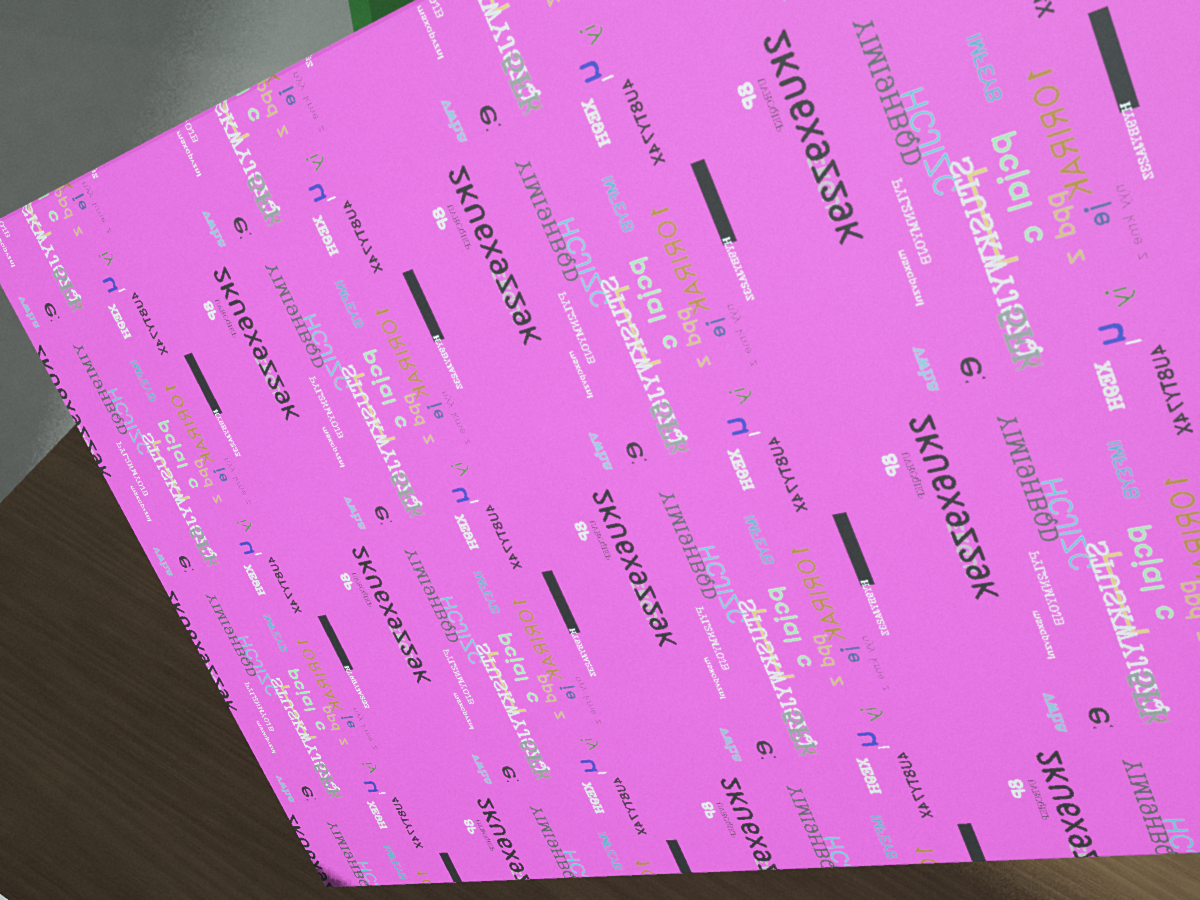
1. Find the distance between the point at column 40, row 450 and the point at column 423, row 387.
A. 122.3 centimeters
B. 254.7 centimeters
A
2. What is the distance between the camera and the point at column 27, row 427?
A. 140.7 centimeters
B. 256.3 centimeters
A
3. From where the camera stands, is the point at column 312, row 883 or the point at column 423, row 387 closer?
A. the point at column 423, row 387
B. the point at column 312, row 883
A
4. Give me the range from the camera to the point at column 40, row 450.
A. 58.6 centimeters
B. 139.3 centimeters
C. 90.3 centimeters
B
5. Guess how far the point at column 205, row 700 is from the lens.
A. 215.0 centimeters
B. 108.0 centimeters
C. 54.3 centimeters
C
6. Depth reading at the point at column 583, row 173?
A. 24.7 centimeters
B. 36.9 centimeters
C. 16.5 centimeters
A
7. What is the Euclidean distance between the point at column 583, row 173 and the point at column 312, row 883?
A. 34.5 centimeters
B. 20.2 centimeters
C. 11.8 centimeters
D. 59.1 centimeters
A
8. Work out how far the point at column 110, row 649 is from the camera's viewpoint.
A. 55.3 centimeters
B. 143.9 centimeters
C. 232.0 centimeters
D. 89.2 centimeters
A
